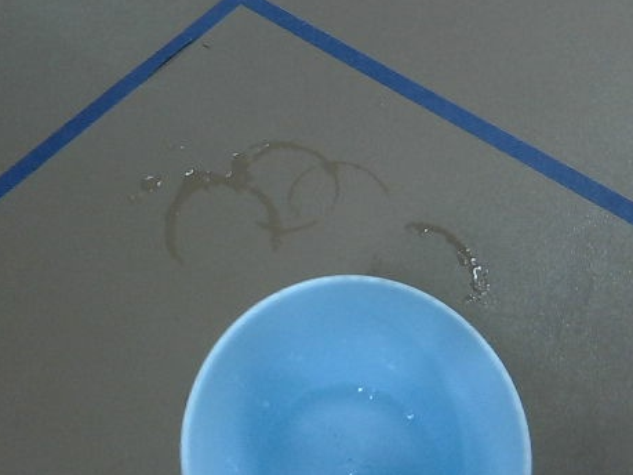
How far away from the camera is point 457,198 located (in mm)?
270

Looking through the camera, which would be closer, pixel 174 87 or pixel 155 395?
pixel 155 395

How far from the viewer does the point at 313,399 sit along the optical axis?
0.218 m

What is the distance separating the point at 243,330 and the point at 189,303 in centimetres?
9.6

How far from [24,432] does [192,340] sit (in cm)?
6.7

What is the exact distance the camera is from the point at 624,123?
0.941ft

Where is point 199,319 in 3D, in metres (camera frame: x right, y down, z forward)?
(-0.046, 0.032, 0.247)

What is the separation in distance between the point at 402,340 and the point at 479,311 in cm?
7.7

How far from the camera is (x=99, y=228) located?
268 mm

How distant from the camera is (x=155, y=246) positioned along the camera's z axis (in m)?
0.263

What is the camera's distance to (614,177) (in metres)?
0.273

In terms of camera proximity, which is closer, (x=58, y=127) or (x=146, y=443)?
(x=146, y=443)

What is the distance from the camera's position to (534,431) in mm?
224

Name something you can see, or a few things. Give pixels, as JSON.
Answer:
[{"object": "water", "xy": [346, 472]}]

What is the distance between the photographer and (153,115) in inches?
11.65

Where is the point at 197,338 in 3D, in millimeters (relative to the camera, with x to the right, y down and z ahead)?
(-45, 39, 243)

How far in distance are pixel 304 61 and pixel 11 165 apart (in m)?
0.144

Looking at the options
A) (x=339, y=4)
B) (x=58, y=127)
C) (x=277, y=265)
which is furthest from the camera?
(x=339, y=4)
